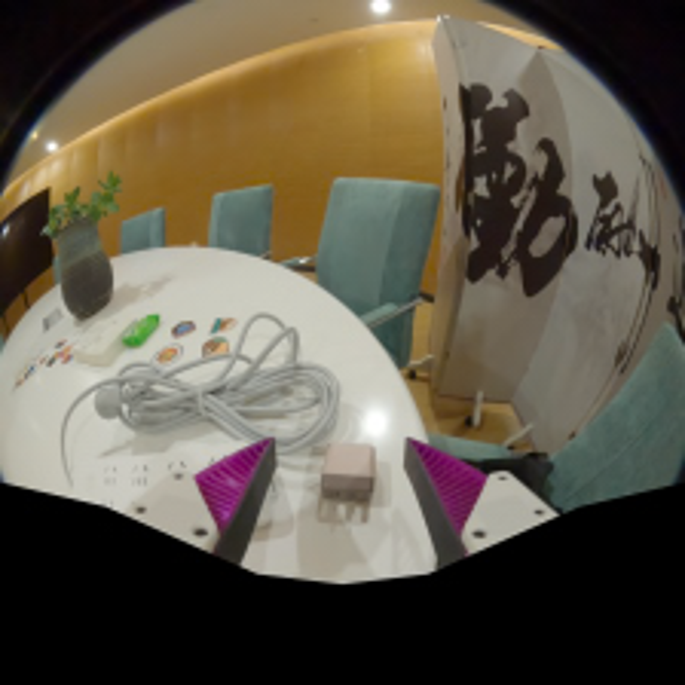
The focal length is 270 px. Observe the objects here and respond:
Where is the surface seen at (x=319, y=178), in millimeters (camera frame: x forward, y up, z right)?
(2117, 1485, -213)

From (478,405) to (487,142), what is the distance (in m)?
1.103

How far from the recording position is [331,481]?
0.184 m

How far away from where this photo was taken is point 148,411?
8.78 inches

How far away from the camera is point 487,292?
864mm

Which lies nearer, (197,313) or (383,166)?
(197,313)

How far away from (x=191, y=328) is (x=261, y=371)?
0.244 meters

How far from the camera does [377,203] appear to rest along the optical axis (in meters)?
0.791

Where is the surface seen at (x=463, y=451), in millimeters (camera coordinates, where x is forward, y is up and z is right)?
(371, -175, 192)

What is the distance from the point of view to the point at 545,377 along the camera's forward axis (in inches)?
34.05

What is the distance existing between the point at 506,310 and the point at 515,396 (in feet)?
1.669

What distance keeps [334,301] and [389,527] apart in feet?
1.272

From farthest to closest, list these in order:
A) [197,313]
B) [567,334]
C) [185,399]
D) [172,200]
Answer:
[172,200]
[567,334]
[197,313]
[185,399]

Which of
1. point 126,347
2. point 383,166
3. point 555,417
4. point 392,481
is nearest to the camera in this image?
point 392,481

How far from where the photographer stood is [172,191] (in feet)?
7.581

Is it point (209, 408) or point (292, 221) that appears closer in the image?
point (209, 408)

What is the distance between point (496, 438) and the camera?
1020mm

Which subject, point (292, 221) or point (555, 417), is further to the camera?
point (292, 221)

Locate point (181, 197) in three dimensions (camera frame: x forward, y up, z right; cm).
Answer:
(240.4, 172.4, -192.3)

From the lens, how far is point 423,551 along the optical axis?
0.148 m

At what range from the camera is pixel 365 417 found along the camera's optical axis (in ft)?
0.877

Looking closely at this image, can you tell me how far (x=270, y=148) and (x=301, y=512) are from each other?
9.532ft

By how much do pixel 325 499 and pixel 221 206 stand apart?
1581 millimetres
